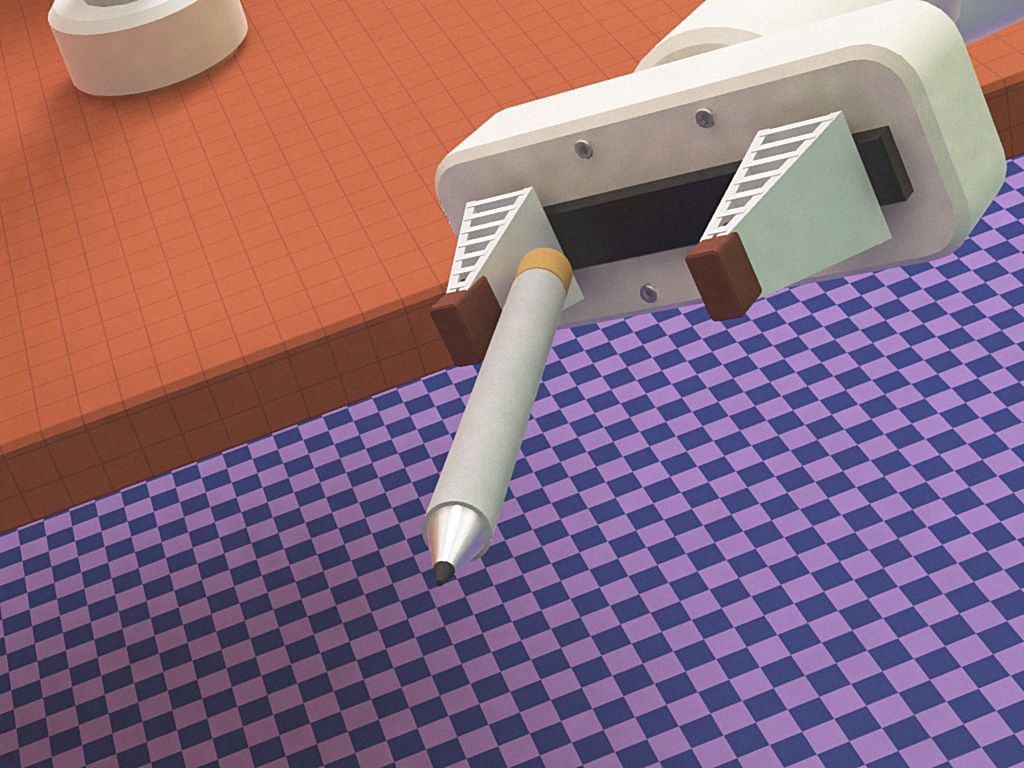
Query: Distance from camera to point (689,0): does it exceed 400 mm?
Result: yes
Query: between the marker at (496,416) and point (716,17) which is further from camera
Result: Probably point (716,17).
Query: Is it the case that point (542,56) lies farther from the camera than point (262,554)?
Result: no
Query: Which sits closer to the camera, point (337,454) or point (538,202), in this frame?
Result: Point (538,202), I think.
Query: Can you tell how far point (519,110) is from the camera?
Result: 492 mm from the camera.
Query: Find the distance between the marker at (496,416) and point (716,17).
Result: It's about 144 mm.
